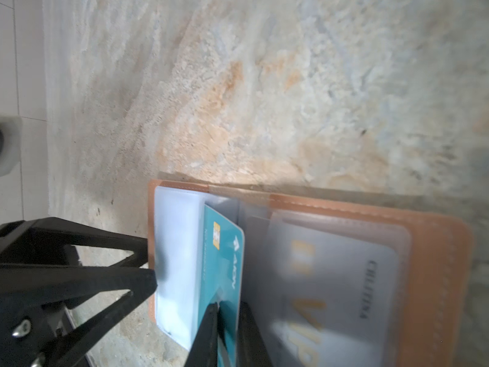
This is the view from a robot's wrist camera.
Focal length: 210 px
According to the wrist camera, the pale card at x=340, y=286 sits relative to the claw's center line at 2.8 cm up.
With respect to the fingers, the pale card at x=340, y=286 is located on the right.
